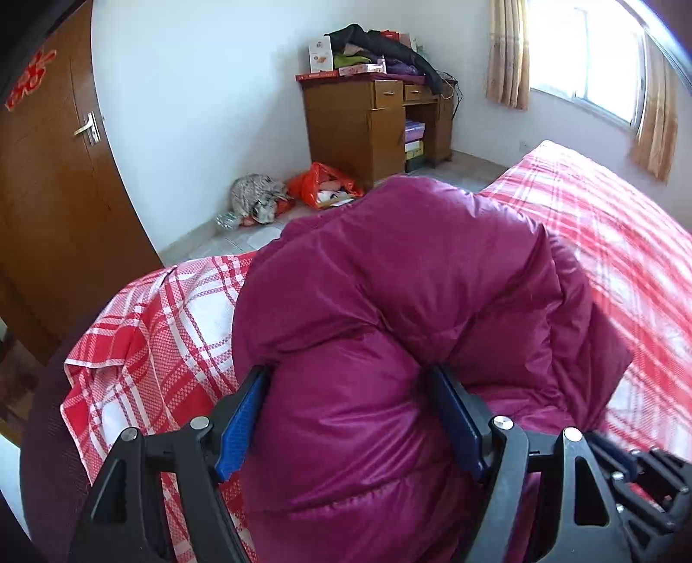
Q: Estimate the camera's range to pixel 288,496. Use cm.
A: 6.8
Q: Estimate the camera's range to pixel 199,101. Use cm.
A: 98.1
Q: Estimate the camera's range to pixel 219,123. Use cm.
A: 114.6
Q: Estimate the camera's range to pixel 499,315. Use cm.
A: 10.4
